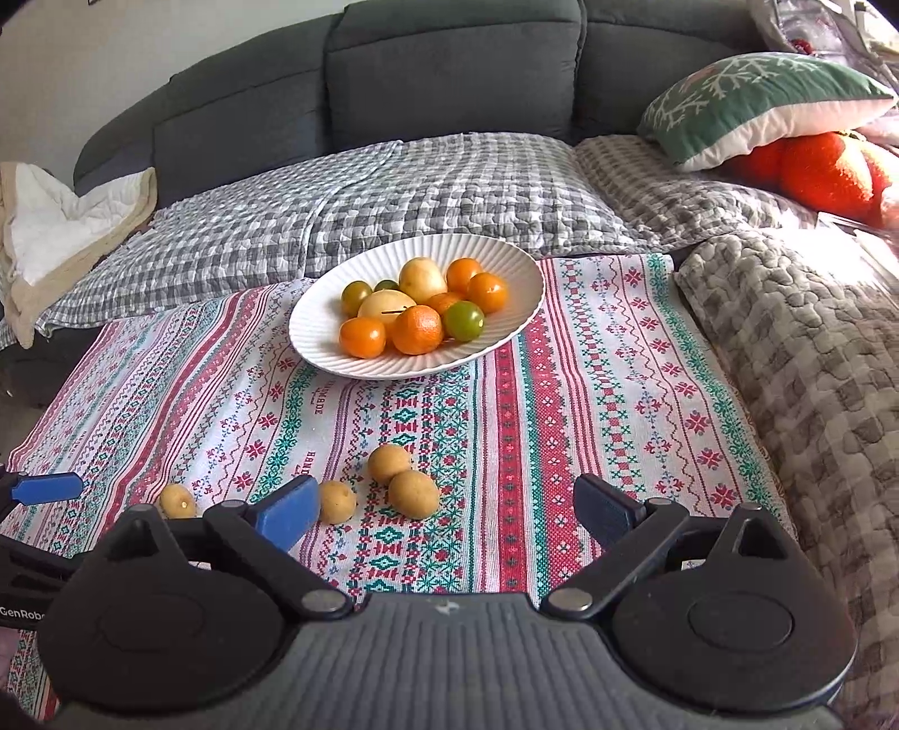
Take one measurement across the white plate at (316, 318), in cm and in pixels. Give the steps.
Actual size: about 20.6 cm
Edges: (288, 333), (543, 280)
Size in pixels = sqrt((543 - 288)^2 + (333 - 280)^2) = 260 px
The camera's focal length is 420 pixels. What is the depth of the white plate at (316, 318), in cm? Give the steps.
Distance = focal length * actual size / size in pixels = 420 * 20.6 / 260 = 33.3 cm
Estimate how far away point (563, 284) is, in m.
0.355
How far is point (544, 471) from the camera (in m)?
0.233
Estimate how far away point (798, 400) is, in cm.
19.8
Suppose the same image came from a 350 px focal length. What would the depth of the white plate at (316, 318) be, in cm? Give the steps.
Distance = focal length * actual size / size in pixels = 350 * 20.6 / 260 = 27.7 cm
